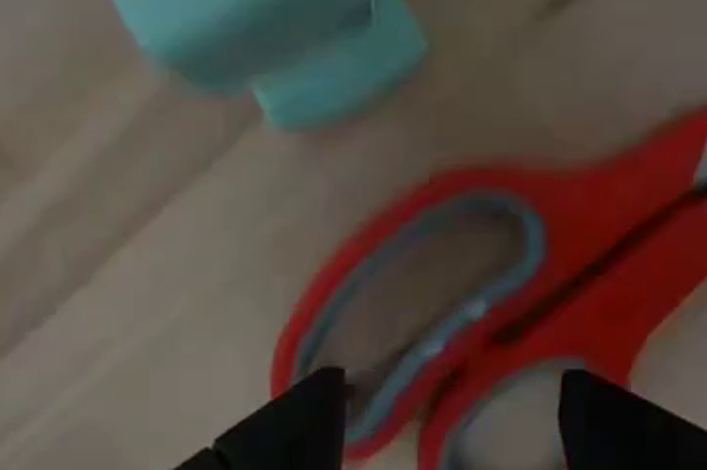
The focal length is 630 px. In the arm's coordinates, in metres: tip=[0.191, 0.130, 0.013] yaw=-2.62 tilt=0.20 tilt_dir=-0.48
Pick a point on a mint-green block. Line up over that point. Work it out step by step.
Mint-green block: at (265, 14)
Spot straight below the gripper: (462, 370)
Gap right in the picture ~ -0.023 m
Gap up in the picture ~ 0.058 m
Picture right, in the arm's axes = (cos(yaw), sin(yaw)) = (cos(-2.62), sin(-2.62)) = (-0.867, -0.498)
Picture up, in the arm's axes = (-sin(yaw), cos(yaw)) = (0.498, -0.867)
Move = gap right * picture right + gap up * picture up = -0.023 * (-0.867, -0.498) + 0.058 * (0.498, -0.867) = (0.049, -0.039) m
New position = tip + move = (0.191, 0.130) + (0.049, -0.039) = (0.240, 0.091) m
Distance to move = sqrt(0.049**2 + (-0.039)**2) = 0.063 m
Lined up to begin with (within 0.02 m)? 0.063 >= 0.02, so no
